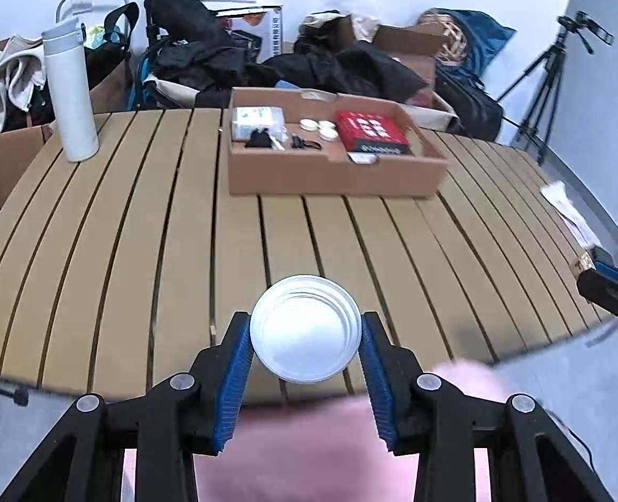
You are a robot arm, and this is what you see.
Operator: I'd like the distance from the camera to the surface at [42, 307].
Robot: roughly 0.254 metres
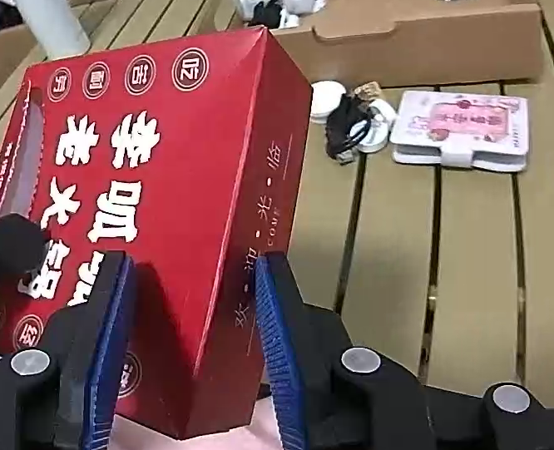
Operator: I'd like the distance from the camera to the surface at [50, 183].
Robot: roughly 0.149 metres
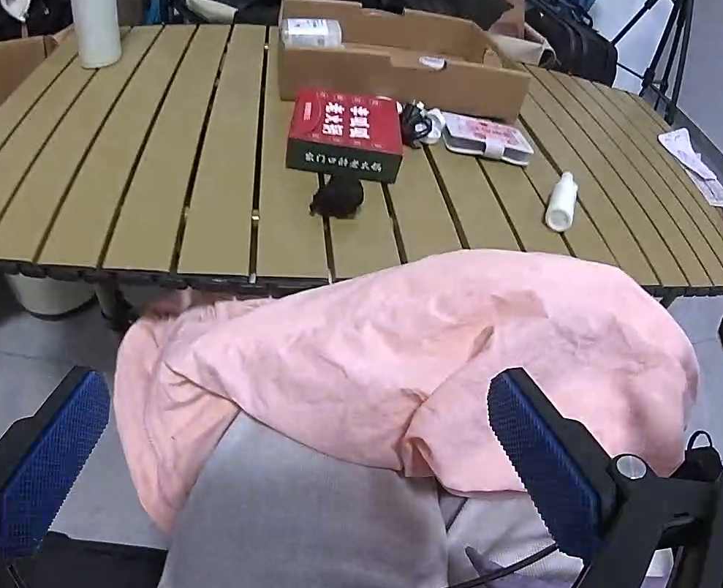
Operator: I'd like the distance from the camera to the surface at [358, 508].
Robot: roughly 0.226 metres
